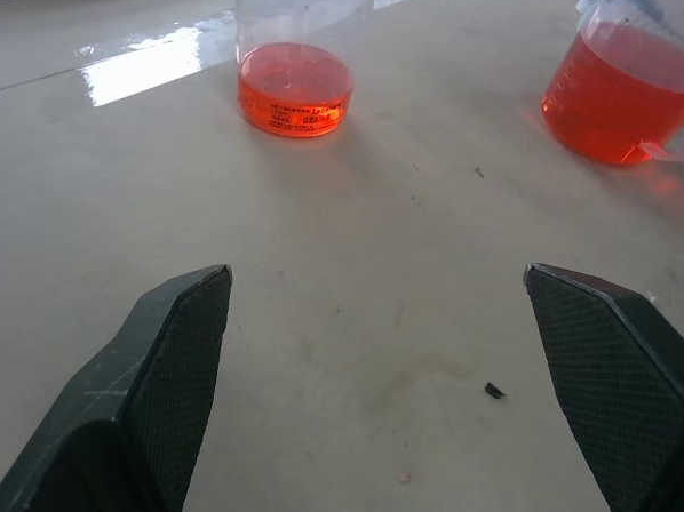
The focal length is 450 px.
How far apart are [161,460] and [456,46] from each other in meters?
0.329

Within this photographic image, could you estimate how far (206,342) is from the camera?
8.3 centimetres

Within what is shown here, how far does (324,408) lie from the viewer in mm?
143

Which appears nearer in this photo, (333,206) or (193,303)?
(193,303)

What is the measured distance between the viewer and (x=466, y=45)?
32.5 centimetres

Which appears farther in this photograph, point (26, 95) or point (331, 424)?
point (26, 95)

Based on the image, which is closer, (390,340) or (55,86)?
(390,340)

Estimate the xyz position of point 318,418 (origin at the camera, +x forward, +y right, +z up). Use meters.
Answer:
(0.140, -0.007, -0.050)

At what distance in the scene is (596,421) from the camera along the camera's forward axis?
75 millimetres

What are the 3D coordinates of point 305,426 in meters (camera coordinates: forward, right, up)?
(0.138, -0.011, -0.051)

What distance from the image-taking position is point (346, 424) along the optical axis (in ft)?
0.464

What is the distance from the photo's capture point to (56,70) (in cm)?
22.9

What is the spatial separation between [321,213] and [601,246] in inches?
5.28

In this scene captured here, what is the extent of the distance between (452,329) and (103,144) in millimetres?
167

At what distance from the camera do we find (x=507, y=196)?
0.230 metres

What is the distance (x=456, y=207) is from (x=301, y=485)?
14.0 cm

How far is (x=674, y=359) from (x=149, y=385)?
7.1 centimetres

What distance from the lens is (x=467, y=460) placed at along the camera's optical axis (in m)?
0.140

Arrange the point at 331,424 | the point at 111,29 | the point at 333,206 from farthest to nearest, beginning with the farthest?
the point at 111,29 > the point at 333,206 > the point at 331,424

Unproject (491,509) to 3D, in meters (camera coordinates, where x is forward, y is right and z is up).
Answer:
(0.132, 0.043, -0.073)

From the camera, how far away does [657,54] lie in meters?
0.242

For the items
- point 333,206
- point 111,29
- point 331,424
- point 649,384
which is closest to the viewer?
point 649,384
